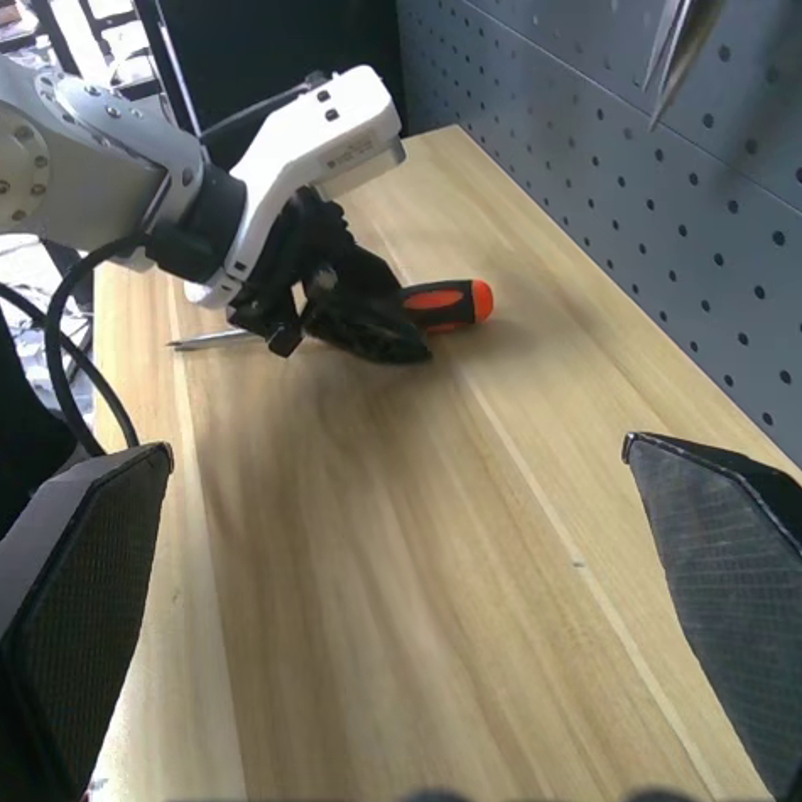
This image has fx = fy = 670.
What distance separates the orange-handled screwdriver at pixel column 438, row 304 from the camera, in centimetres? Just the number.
34.4
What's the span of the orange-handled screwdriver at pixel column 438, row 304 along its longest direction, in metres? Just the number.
0.046
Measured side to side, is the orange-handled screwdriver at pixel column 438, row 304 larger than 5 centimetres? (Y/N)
N
